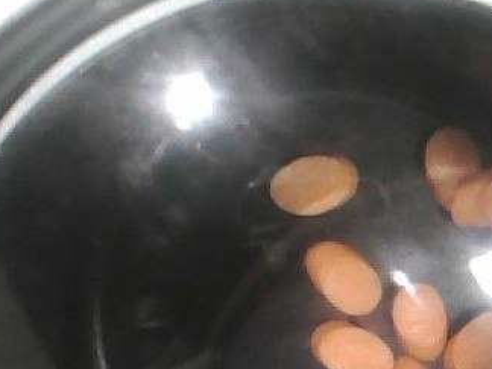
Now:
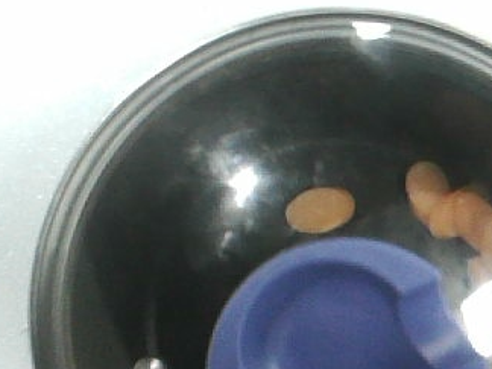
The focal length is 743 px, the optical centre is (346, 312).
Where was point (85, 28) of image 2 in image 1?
out of view
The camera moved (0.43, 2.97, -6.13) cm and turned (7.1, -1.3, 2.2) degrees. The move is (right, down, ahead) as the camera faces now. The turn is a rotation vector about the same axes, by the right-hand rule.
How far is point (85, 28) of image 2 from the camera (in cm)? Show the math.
Match in image 1: out of view, so can't triangulate
Depth by eye: about 28.9 cm
